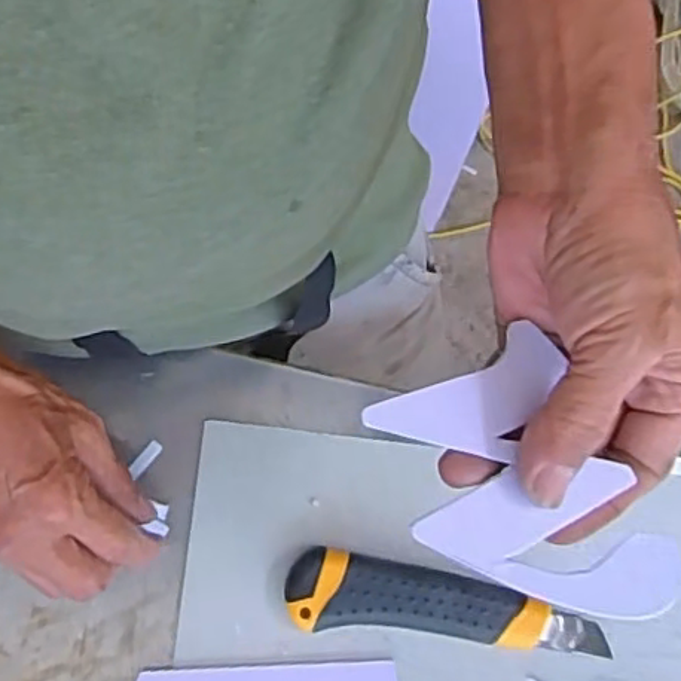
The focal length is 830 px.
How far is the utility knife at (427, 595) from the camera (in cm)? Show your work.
Edges: (283, 597), (600, 625)
Actual size parallel to the image plane: about 16.9 cm
Size in the image = sqrt((600 - 283)^2 + (625 - 597)^2) = 318 px
Depth = focal length * actual size / size in the image = 830 * 16.9 / 318 = 44.1 cm
